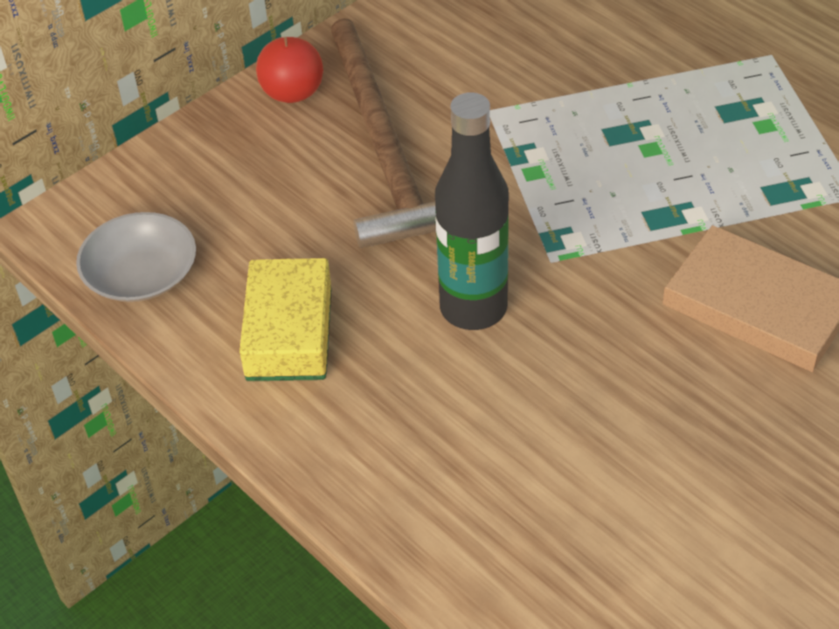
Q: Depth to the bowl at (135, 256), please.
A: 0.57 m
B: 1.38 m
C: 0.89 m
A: B
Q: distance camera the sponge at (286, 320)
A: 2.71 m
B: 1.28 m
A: B
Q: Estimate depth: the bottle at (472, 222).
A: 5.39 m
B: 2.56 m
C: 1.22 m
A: C
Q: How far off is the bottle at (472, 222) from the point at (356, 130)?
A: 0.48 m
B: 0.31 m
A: B
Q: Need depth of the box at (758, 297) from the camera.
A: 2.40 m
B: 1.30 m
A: B
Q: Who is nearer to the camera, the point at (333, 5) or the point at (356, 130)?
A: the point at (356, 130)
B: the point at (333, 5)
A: A
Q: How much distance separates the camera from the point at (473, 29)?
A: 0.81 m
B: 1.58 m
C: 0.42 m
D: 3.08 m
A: B
